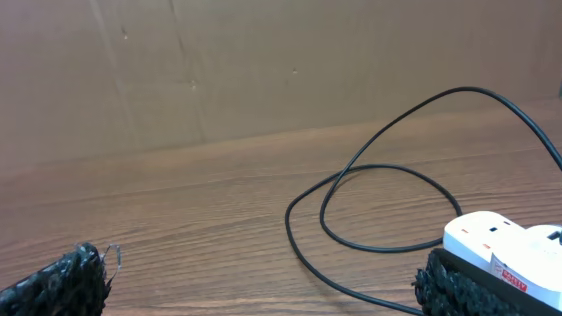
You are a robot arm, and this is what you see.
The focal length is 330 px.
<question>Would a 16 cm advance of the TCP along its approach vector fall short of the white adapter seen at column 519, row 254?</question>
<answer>No</answer>
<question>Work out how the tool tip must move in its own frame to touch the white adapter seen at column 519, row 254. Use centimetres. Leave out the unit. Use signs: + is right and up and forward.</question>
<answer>18.8, -10.5, 11.6</answer>
